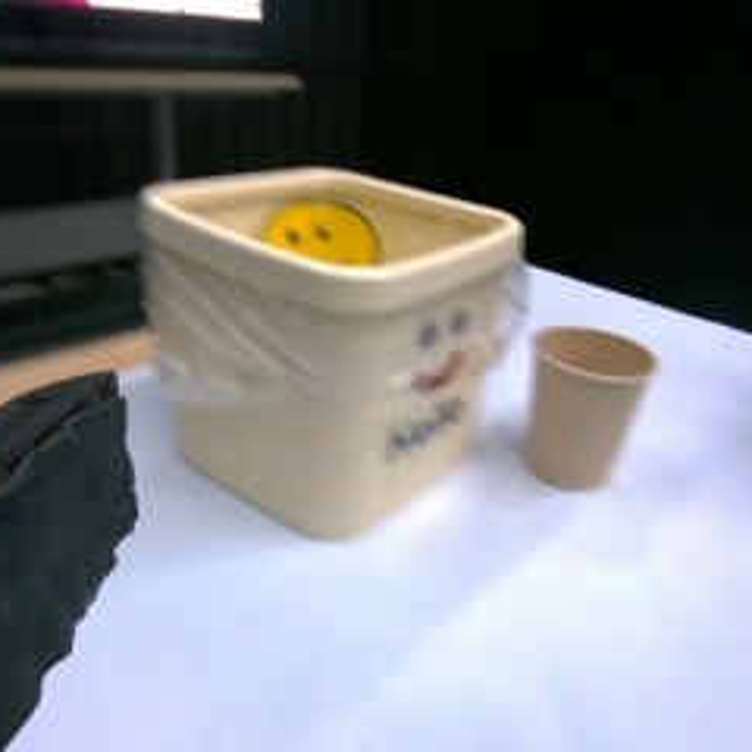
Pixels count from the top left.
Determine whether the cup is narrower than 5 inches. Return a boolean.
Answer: true
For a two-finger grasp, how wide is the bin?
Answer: 7.3 inches
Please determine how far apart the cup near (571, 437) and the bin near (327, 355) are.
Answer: 6.5 inches
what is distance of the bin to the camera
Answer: 11.7 inches
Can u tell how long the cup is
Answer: 3.9 inches
